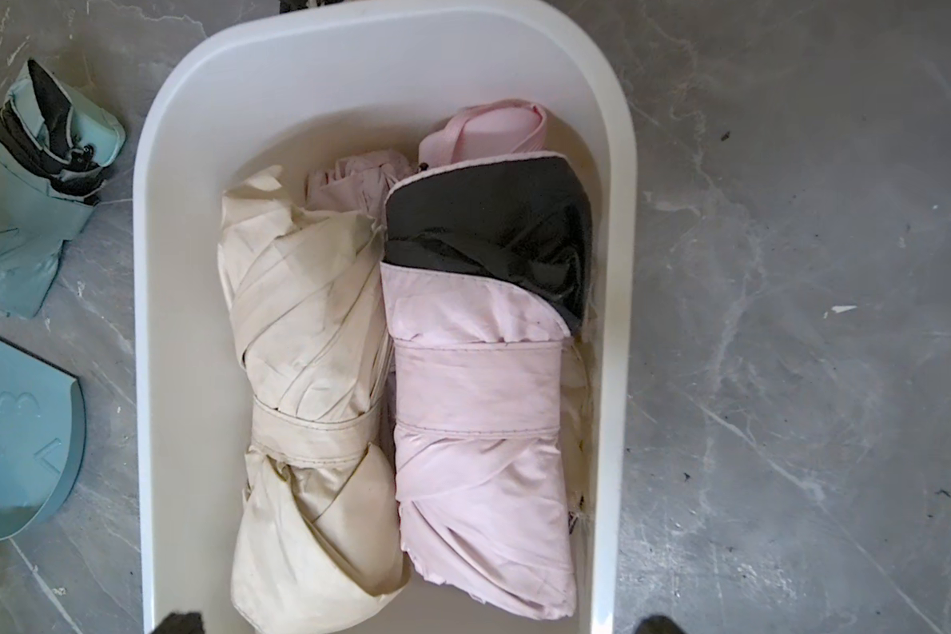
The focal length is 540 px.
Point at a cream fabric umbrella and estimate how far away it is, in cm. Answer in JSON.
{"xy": [318, 569], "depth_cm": 20.6}
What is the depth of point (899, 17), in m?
0.222
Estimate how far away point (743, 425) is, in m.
0.251
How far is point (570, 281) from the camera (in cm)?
17.5
